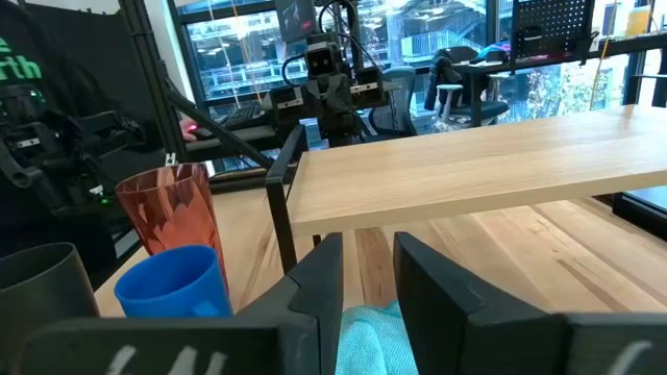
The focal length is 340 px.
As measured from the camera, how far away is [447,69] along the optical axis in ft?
11.102

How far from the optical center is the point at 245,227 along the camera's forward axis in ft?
1.925

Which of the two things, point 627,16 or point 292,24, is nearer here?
point 292,24

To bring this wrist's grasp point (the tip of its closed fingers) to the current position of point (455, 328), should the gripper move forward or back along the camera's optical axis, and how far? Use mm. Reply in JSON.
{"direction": "back", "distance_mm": 46}

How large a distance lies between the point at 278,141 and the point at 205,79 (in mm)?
2822

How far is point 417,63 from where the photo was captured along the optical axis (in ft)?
11.458

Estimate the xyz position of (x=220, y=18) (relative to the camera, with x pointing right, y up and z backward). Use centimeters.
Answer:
(-116.8, 166.1, -328.2)

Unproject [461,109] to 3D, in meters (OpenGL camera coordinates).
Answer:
(1.197, 0.775, -3.339)

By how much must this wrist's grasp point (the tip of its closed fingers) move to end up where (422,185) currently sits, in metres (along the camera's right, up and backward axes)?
(0.053, 0.020, -0.153)

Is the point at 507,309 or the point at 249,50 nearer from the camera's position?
the point at 507,309

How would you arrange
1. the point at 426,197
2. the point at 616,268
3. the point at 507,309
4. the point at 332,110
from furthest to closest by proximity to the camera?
the point at 332,110 → the point at 616,268 → the point at 426,197 → the point at 507,309

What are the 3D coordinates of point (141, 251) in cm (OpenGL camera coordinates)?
(-33.0, -10.5, -55.8)

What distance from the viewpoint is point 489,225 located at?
47.5cm

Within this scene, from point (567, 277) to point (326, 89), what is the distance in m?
0.413

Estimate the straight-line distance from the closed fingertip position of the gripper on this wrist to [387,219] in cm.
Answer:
13.1

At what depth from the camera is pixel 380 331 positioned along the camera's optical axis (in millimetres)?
280

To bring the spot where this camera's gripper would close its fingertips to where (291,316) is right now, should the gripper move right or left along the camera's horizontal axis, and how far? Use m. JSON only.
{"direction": "left", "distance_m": 0.019}

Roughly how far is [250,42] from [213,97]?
692 mm

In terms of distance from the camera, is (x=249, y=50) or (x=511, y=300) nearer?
(x=511, y=300)

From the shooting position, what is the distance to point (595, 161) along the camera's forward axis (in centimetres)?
25.8

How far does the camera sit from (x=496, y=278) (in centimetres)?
36.9

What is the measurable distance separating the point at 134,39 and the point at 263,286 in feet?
1.886

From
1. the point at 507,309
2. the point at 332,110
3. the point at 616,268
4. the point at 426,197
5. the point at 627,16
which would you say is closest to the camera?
the point at 507,309

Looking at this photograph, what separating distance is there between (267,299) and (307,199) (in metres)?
0.203

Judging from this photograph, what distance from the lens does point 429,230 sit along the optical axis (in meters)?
0.484

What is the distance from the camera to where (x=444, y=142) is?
14.77 inches
